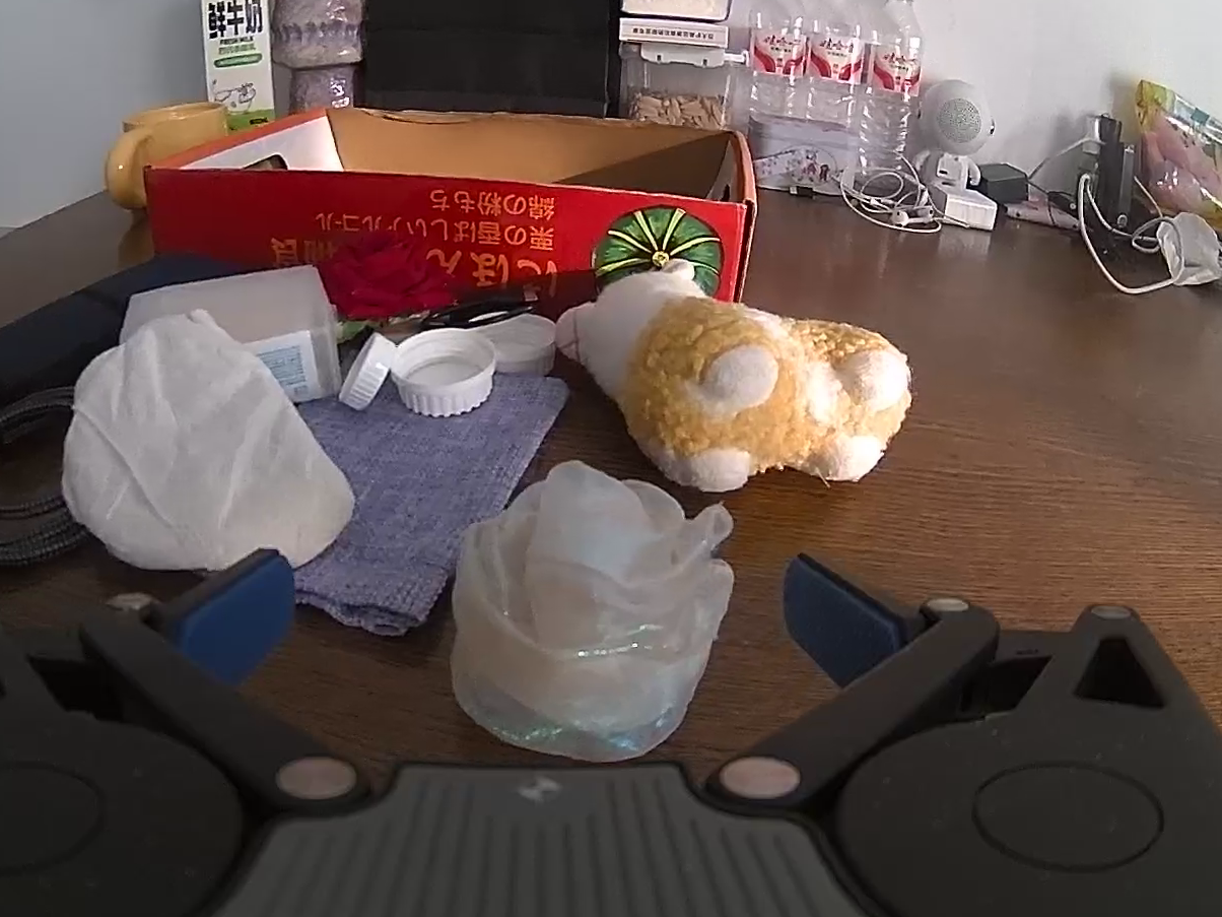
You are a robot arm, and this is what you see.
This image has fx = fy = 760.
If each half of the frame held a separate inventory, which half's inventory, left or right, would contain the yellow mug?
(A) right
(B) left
B

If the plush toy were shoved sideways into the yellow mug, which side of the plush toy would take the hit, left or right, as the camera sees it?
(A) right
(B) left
B

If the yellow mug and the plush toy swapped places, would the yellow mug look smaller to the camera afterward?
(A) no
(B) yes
A

